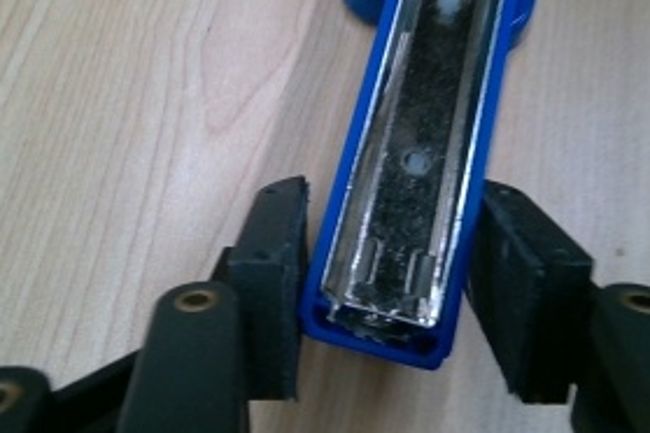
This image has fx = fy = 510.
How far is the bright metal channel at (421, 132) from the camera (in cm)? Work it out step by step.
Actual size ≈ 1.8 cm
Endpoints: (370, 118), (473, 146)
Apparent size = √((473 - 370)² + (146 - 118)²) = 107 px
Depth = focal length · actual size / apparent size = 510 · 1.8 / 107 = 8.6 cm
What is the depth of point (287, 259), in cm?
7.5
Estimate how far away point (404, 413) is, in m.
0.111
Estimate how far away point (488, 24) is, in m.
0.090
